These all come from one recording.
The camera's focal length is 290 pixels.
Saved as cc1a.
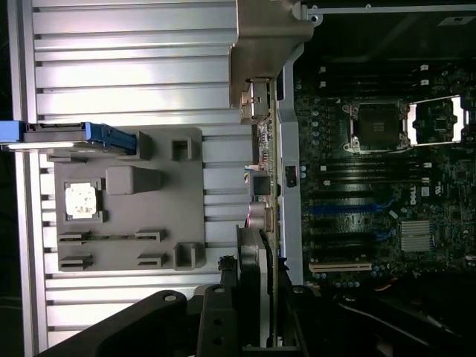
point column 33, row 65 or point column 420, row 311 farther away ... point column 33, row 65
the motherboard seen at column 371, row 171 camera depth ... 41.9 cm
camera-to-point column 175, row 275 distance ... 44.0 cm
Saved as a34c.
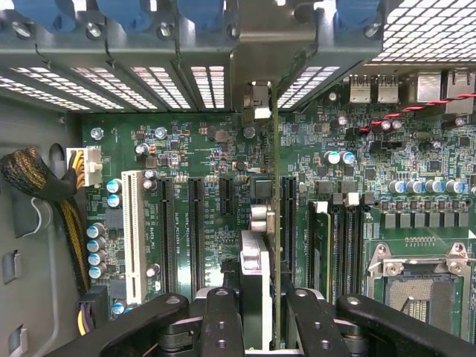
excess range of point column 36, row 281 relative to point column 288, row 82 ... 3.6 cm
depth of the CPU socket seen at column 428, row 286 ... 20.6 cm
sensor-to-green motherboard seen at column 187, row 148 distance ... 19.6 cm
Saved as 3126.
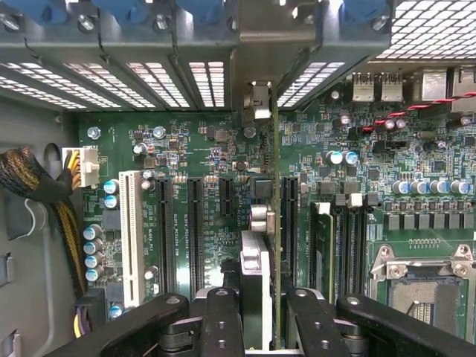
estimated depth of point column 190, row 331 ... 9.5 cm
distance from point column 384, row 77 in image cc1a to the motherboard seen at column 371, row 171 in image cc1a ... 13.5 cm
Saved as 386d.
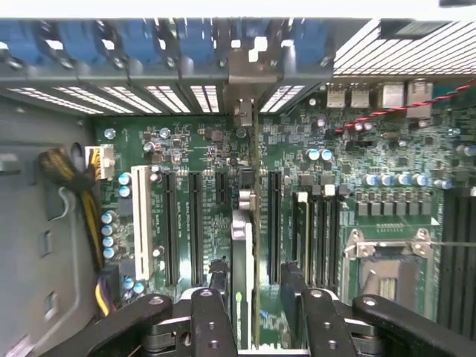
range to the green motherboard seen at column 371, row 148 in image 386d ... 23.1 cm
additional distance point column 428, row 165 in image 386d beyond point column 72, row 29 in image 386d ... 13.8 cm
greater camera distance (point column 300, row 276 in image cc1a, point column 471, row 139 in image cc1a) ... point column 471, row 139 in image cc1a
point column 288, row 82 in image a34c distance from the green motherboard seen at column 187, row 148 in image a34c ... 9.4 cm
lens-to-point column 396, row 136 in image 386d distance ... 22.8 cm
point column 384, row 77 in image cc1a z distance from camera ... 41.5 cm
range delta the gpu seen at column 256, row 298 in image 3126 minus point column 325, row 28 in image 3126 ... 3.3 cm
